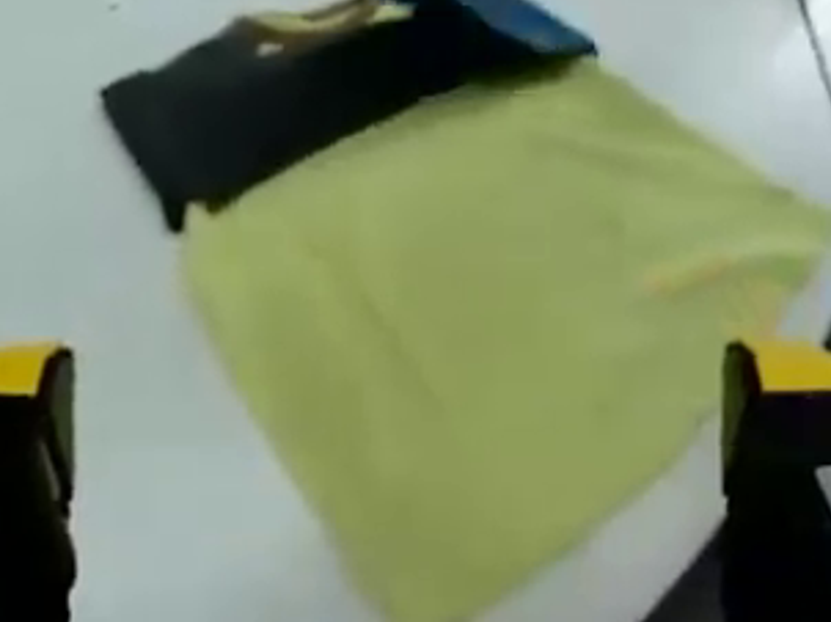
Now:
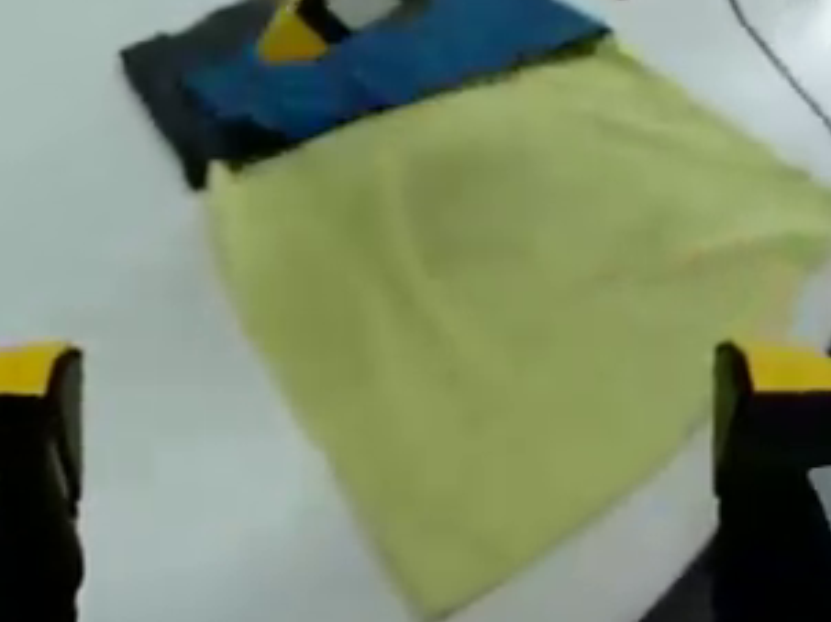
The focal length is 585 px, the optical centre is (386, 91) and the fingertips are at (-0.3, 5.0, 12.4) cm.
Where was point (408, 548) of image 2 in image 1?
[391, 577]
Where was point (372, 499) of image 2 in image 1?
[355, 531]
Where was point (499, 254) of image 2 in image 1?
[480, 284]
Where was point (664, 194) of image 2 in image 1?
[648, 216]
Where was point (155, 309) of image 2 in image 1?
[137, 345]
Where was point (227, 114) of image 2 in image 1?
[205, 150]
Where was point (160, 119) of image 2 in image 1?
[140, 158]
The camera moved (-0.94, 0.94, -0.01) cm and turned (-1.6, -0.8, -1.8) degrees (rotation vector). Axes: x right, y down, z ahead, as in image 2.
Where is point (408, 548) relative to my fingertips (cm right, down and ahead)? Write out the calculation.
Match in image 1: (391, 577)
Lens distortion: too large to triangulate
Depth: about 16.8 cm
Right of the camera: about 0.8 cm
Down from the camera: about 17.0 cm
From the fingertips = (right, down, depth) - fingertips = (0.8, 17.0, 16.8) - (-0.3, 5.0, 12.4) = (1.1, 12.0, 4.4) cm
Would closing now pinch that exact spot? no
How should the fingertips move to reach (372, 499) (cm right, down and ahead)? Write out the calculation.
Match in image 1: (355, 531)
Lens distortion: too large to triangulate
Depth: about 18.4 cm
Right of the camera: about -0.5 cm
Down from the camera: about 15.6 cm
From the fingertips = (right, down, depth) - fingertips = (-0.5, 15.6, 18.4) - (-0.3, 5.0, 12.4) = (-0.2, 10.6, 6.0) cm
Would closing now pinch that exact spot? no
